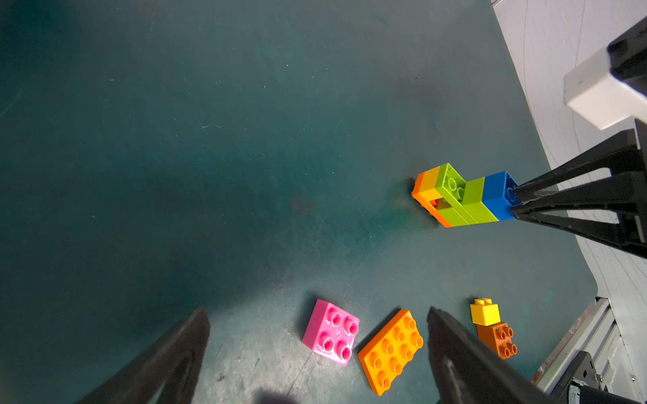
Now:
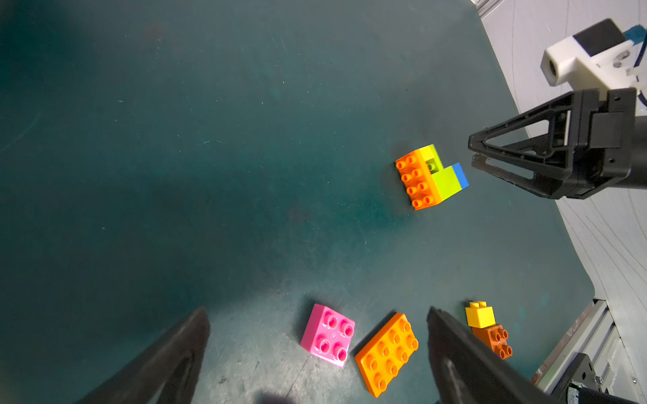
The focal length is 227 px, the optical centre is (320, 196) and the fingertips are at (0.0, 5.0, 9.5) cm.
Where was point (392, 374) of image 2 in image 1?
[396, 372]
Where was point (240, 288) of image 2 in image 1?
[240, 282]
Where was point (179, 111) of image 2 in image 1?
[176, 92]
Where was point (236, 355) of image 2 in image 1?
[235, 352]
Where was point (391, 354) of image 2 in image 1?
[395, 351]
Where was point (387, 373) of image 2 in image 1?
[390, 371]
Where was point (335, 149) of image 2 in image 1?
[341, 139]
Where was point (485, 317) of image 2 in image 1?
[490, 315]
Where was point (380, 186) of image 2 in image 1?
[387, 178]
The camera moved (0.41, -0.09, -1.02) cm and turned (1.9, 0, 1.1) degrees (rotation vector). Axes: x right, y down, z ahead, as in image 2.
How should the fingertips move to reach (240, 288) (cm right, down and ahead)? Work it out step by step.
Same point in image 1: (240, 282)
Lens distortion: small
Corrected for the turn = (240, 282) rotated by (-1.9, 0, -1.1) degrees = (241, 292)
Parallax in y = 292 - 288 = 4 px, too small to triangulate
Depth by eye ~ 16.6 cm
Right of the camera ~ -5.8 cm
Down from the camera ~ 6.3 cm
From the fingertips = (right, down, depth) - fingertips = (-5.8, 6.3, 16.6) - (0.0, 5.0, 9.5) = (-5.8, 1.3, 7.1) cm
If I closed now, would that point be between the fingertips? no
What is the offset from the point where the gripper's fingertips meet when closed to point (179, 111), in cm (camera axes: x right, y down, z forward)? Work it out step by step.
Same point in image 1: (176, 92)
Lens distortion: small
Corrected for the turn = (176, 92) rotated by (-1.9, 0, -1.1) degrees = (176, 104)
Parallax in y = 104 - 111 = -7 px, too small to triangulate
Depth by eye ~ 17.8 cm
Right of the camera ~ -11.0 cm
Down from the camera ~ -6.3 cm
From the fingertips = (right, down, depth) - fingertips = (-11.0, -6.3, 17.8) - (0.0, 5.0, 9.5) = (-11.0, -11.3, 8.3) cm
If I closed now, would that point be between the fingertips? no
